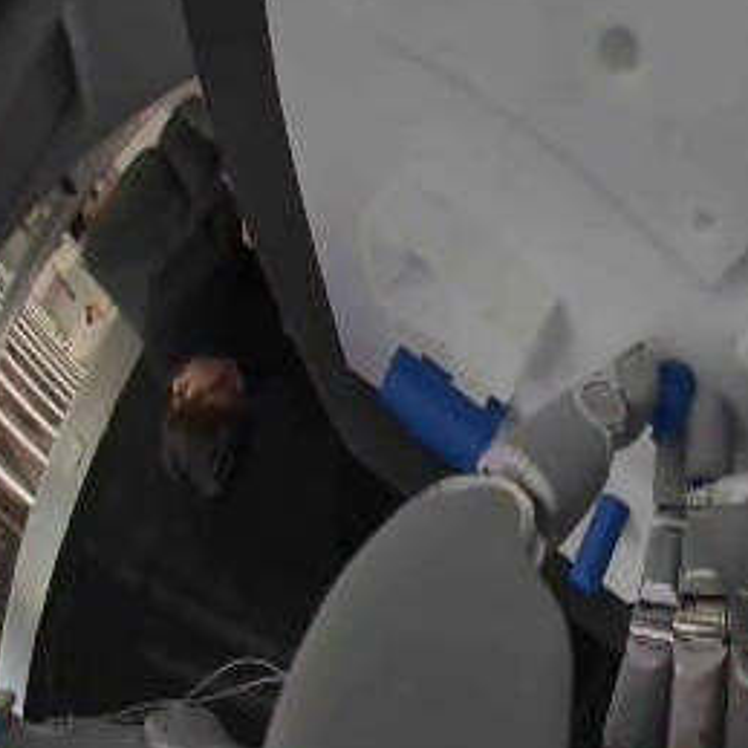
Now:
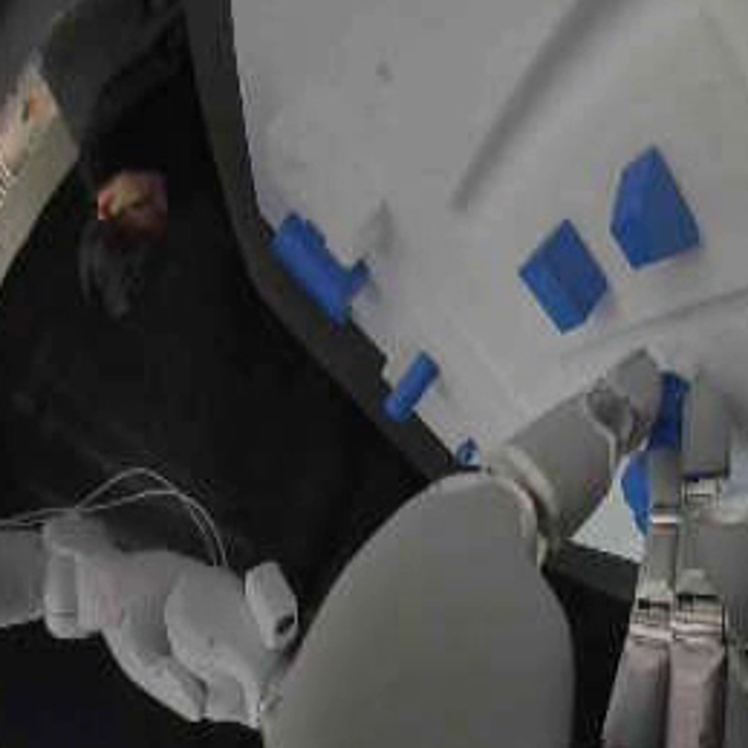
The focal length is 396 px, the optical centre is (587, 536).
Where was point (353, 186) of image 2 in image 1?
[508, 280]
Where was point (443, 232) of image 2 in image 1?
[669, 324]
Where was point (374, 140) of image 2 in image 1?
[542, 199]
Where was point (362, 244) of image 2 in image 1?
[524, 365]
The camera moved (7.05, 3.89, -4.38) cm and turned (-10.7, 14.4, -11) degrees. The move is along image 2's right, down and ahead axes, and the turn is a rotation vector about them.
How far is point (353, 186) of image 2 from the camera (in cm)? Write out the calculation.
In image 1: (508, 280)
Lens distortion: too large to triangulate
Depth by eye ≈ 13.4 cm
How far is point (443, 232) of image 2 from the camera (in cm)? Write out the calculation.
In image 1: (669, 324)
Lens distortion: too large to triangulate
Depth by eye ≈ 14.5 cm
